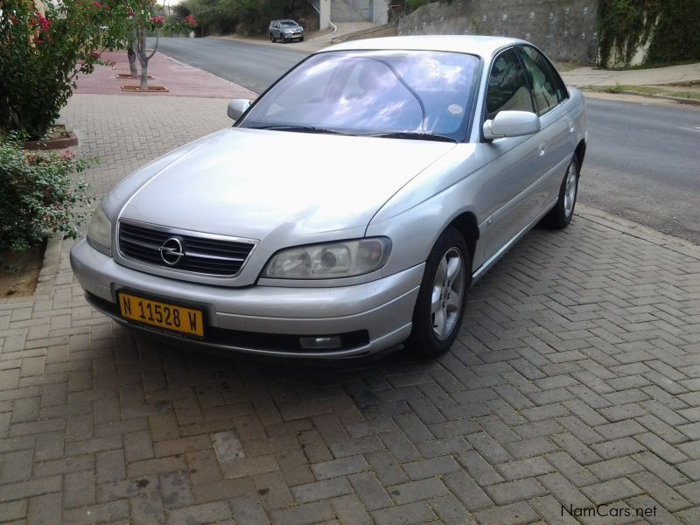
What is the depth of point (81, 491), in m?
2.668
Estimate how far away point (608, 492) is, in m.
2.714
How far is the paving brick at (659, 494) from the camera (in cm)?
272.1
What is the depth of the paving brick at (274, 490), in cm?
268.9
